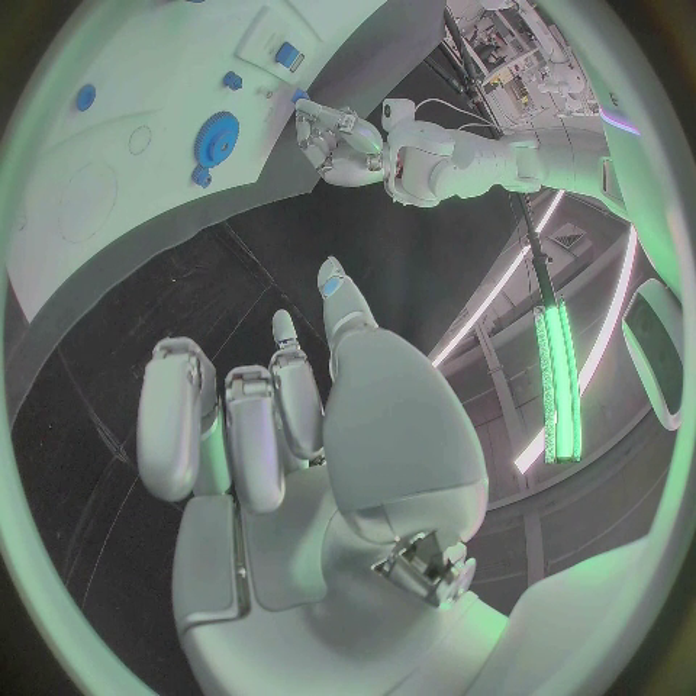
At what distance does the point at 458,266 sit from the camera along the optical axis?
1.109 metres

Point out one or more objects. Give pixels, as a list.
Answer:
- board [87, 203]
- disc [219, 141]

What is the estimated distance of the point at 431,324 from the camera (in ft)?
4.152

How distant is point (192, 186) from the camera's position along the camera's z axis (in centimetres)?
17.8

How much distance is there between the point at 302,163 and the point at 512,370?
117.59 inches

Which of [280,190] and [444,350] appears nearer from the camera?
[280,190]

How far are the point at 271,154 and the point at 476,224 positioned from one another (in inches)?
50.32

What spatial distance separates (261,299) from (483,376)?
2.775 m

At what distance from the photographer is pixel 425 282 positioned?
1126 millimetres

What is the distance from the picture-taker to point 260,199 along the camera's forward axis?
0.391m

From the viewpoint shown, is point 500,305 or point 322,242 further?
point 500,305

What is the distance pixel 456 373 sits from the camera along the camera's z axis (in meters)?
2.581

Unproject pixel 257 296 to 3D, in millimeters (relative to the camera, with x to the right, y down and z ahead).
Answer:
(-391, -189, 849)

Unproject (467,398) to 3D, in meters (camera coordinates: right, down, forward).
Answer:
(1.762, 0.568, 2.387)

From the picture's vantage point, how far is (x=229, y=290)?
2.462 ft

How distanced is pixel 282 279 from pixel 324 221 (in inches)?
12.51

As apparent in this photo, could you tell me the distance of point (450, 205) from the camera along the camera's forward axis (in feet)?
3.039
